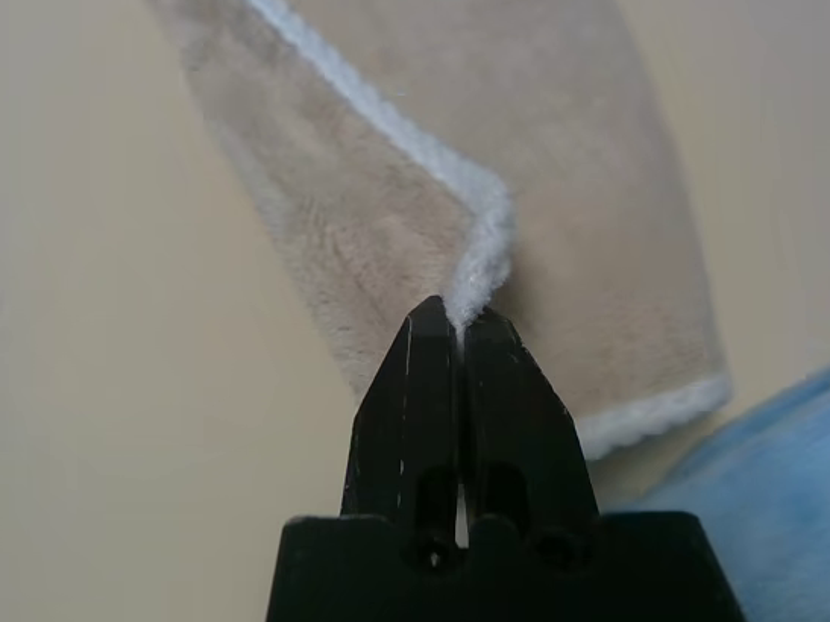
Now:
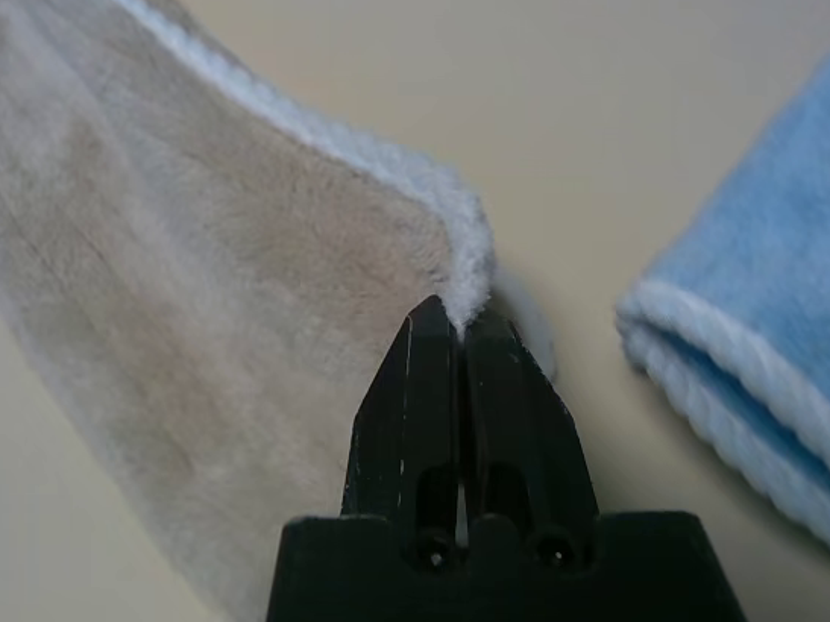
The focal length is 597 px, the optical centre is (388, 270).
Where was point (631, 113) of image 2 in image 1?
[698, 276]
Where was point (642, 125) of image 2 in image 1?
[703, 292]
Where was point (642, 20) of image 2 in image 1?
[751, 178]
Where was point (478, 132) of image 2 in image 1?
[549, 240]
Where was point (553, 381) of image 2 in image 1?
hidden
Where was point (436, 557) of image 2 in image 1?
on the gripper
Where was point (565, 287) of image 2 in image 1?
hidden
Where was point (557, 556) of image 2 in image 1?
on the gripper
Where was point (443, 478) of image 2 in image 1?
on the gripper
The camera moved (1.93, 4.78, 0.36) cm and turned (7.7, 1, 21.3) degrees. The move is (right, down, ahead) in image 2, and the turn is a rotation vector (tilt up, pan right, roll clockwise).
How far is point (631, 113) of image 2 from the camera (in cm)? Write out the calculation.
Match in image 1: (698, 276)
Lens distortion: small
With the camera's turn undone = (698, 276) rotated by (-7.7, -1, -21.3) degrees = (680, 244)
Parallax in y = 244 - 113 = 131 px
Pixels from centre = 244 - 270 = -26 px
Depth = (focal length × move down - pixels from centre × move ahead) / parallax = (597 × 4.78 - (-26) × 0.36) / 131 = (2853.66 - (-9.36)) / 131 = 2863.02 / 131 = 21.9 cm
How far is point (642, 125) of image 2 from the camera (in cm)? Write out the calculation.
Match in image 1: (703, 292)
Lens distortion: small
With the camera's turn undone = (703, 292) rotated by (-7.7, -1, -21.3) degrees = (692, 257)
Parallax in y = 257 - 125 = 132 px
Pixels from centre = 257 - 270 = -13 px
Depth = (focal length × move down - pixels from centre × move ahead) / parallax = (597 × 4.78 - (-13) × 0.36) / 132 = (2853.66 - (-4.68)) / 132 = 2858.34 / 132 = 21.7 cm
